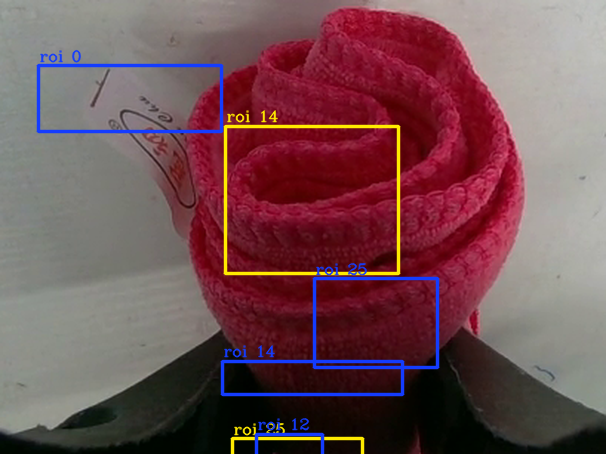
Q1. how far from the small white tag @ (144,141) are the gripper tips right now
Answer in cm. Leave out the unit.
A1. 6.2

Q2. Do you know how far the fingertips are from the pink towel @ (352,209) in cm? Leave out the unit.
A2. 6.6

